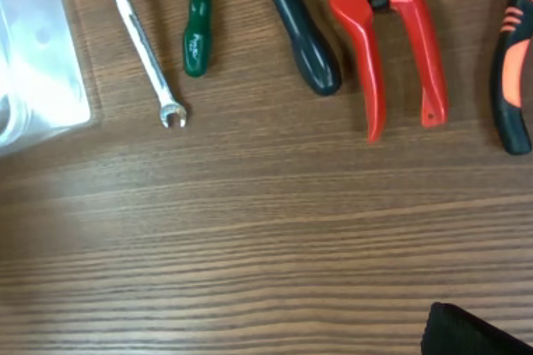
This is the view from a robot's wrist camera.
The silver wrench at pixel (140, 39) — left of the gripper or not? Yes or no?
Yes.
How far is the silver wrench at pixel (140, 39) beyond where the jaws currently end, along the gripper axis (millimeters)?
About 254 mm.
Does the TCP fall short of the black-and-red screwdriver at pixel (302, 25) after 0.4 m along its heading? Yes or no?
No.
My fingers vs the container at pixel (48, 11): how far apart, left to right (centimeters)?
Left 11.8 cm.
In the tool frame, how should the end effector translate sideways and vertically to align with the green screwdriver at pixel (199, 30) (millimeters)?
Left 4 mm, then up 22 mm.
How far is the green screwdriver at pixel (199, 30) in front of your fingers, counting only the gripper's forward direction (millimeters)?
About 238 mm.
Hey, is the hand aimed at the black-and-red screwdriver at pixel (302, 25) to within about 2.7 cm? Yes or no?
No.
